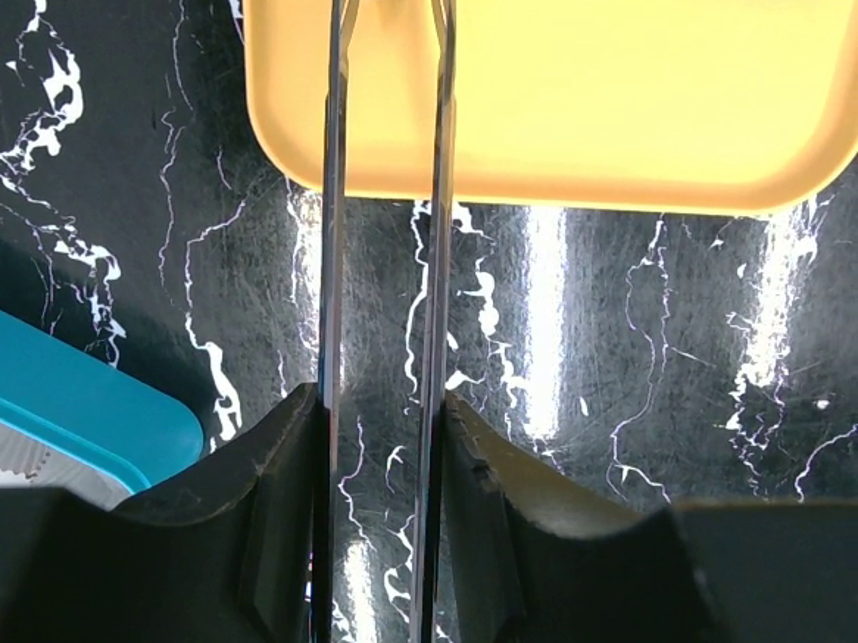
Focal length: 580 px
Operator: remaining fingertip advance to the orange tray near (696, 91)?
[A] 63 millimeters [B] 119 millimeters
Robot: B
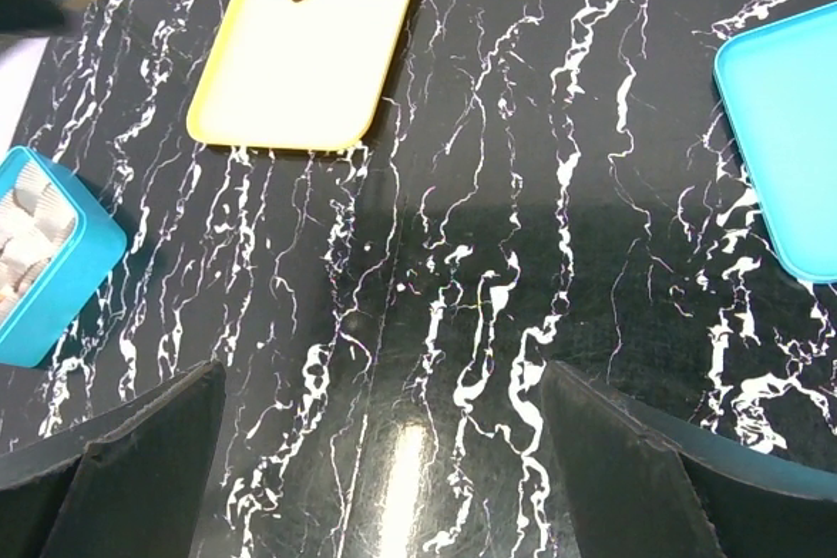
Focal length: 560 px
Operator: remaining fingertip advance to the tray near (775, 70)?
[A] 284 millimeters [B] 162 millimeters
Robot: A
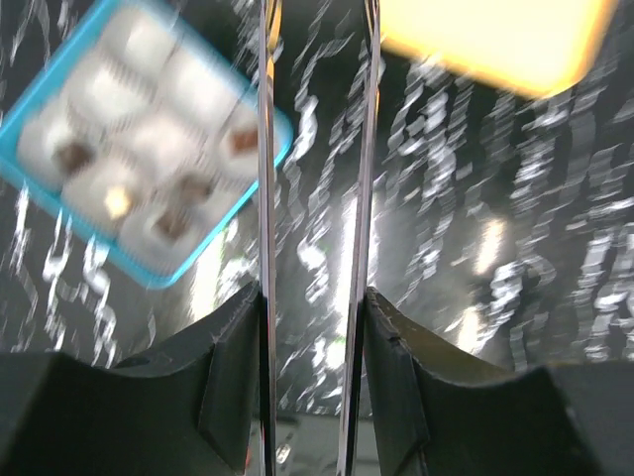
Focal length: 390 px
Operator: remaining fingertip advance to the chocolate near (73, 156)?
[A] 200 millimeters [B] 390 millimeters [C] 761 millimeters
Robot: A
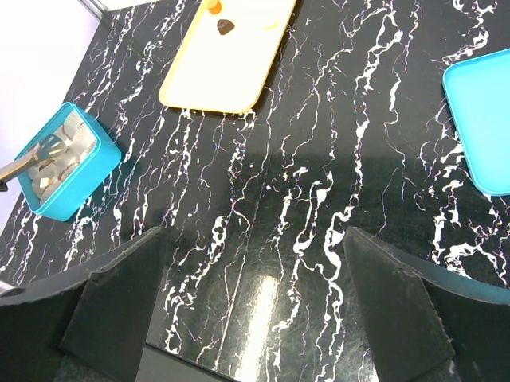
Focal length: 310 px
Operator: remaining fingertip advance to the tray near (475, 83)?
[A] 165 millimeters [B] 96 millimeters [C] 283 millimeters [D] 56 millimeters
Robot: C
